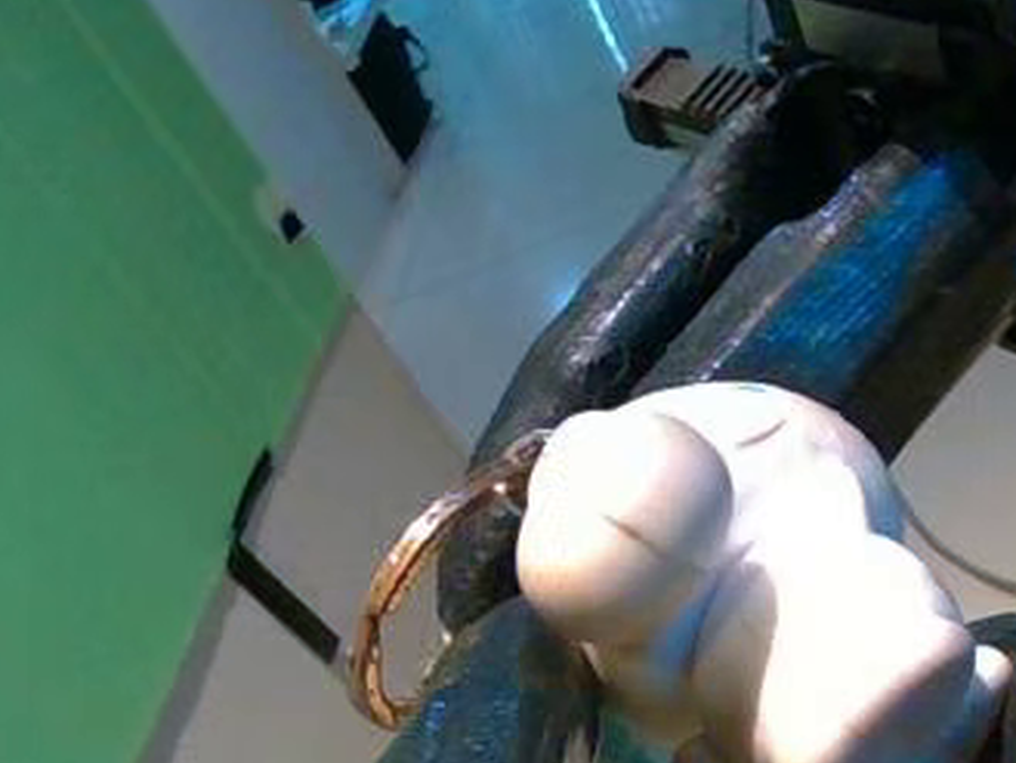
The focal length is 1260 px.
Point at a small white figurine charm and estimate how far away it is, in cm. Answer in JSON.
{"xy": [711, 548], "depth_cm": 8.5}
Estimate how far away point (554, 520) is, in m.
0.083
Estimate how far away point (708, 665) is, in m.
0.086
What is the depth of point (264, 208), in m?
0.800
